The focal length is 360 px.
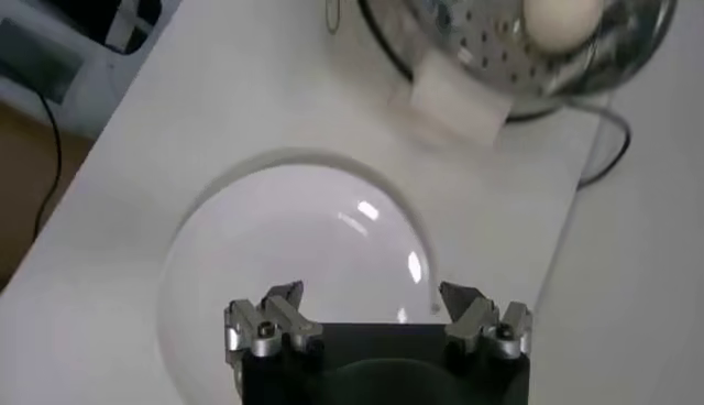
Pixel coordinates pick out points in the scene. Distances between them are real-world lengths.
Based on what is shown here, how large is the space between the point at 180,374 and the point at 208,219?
0.17 meters

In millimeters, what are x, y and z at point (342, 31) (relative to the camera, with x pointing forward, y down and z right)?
(462, -222, -17)

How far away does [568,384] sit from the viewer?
0.43 meters

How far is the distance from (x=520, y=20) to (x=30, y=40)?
3.254ft

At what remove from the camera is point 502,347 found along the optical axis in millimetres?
144

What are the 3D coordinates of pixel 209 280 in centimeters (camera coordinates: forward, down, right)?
(40.0, 8.5, -16.3)

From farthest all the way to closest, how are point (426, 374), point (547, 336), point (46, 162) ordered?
point (46, 162) > point (547, 336) > point (426, 374)

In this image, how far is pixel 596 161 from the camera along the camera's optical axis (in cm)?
54.9

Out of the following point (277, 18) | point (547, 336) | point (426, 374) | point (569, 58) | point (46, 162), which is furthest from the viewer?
point (46, 162)

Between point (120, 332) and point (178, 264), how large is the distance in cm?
9.1

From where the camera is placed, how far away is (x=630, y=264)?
0.43 meters

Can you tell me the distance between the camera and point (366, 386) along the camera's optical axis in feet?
0.40

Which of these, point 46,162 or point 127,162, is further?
point 46,162

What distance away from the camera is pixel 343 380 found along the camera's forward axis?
0.412ft

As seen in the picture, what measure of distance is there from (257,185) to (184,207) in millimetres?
85

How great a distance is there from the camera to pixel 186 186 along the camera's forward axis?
15.87 inches

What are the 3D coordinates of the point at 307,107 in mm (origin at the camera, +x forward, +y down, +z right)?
(445, -119, -60)

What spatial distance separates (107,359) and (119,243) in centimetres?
12.0

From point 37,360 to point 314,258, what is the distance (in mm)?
292

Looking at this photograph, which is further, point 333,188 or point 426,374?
point 333,188

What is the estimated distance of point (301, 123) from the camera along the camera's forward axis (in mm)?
443

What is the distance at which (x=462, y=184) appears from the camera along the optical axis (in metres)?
0.50

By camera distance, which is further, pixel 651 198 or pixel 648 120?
pixel 648 120
